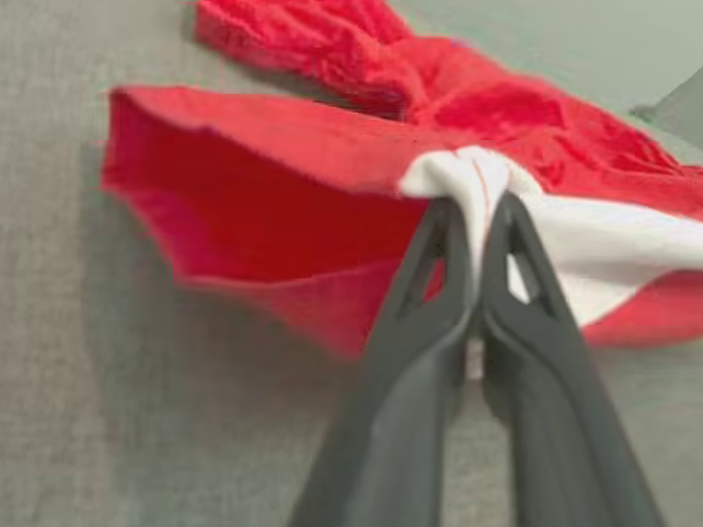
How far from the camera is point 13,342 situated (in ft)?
0.542

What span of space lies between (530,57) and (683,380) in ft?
1.752

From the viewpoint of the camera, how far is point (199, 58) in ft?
0.805

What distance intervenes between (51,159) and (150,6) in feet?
0.272

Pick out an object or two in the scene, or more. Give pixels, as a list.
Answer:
- garment (335, 168)

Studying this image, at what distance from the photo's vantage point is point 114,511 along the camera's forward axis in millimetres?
161

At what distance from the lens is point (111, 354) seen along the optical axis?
176mm

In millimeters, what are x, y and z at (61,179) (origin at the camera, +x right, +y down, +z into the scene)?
(-74, -22, 191)

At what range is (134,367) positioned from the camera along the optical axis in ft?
0.582

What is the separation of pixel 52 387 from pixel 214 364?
0.038 metres

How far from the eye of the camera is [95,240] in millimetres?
188

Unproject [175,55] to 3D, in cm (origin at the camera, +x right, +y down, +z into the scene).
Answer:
(-5.8, -7.0, 24.0)

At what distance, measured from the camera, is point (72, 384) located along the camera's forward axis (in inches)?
6.62

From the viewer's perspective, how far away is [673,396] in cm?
30.2
